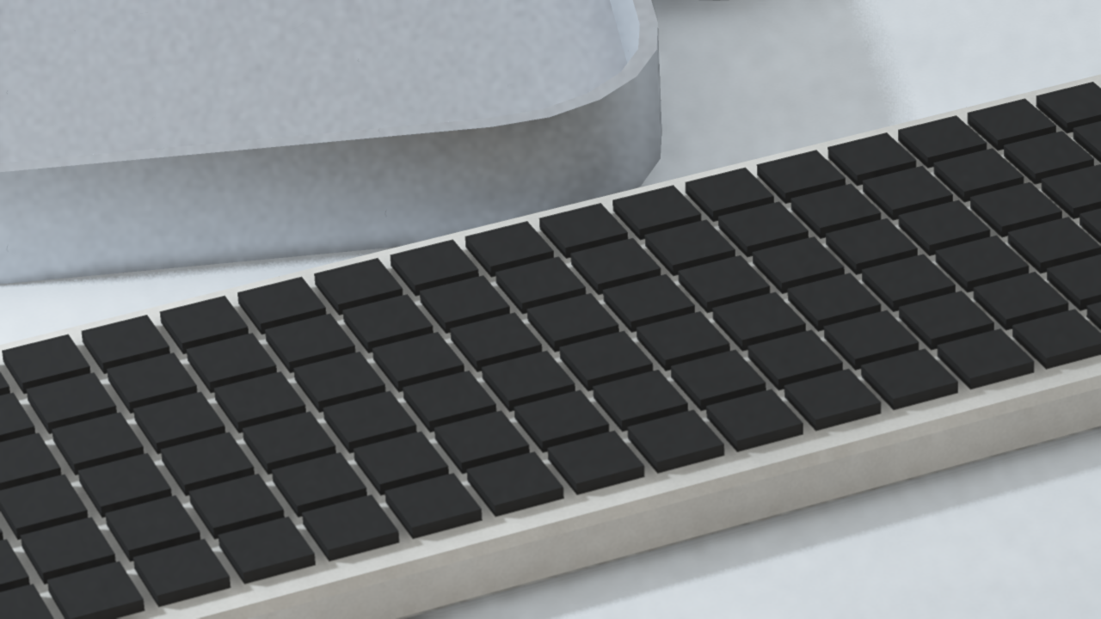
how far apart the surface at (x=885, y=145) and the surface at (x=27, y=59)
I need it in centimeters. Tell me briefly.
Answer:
Estimated: 23.8 cm.
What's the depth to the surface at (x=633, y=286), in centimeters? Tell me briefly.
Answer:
Around 104.1 cm.
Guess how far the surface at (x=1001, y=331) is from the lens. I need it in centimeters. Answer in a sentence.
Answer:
I'd estimate 101.6 cm.
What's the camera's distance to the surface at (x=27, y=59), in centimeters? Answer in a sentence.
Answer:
The surface at (x=27, y=59) sits about 118.4 cm away.
